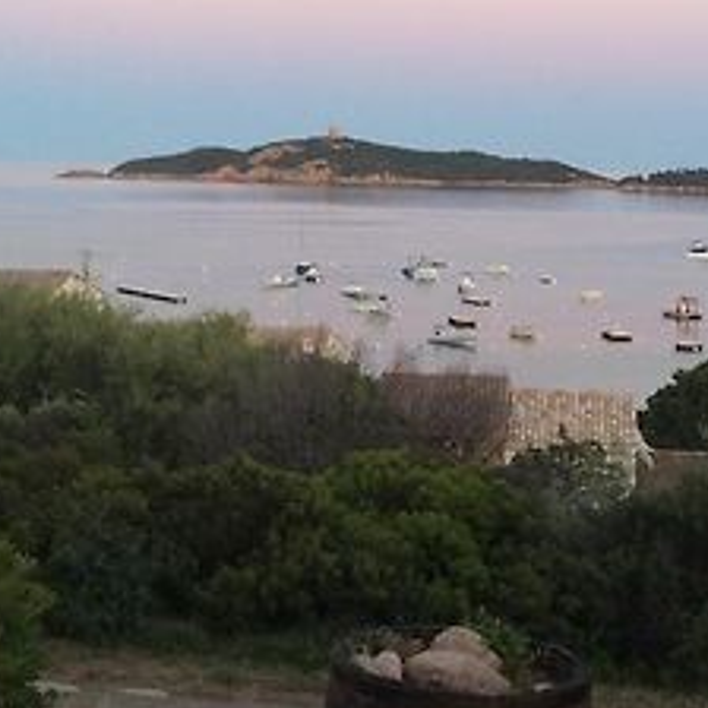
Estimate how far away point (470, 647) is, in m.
5.348
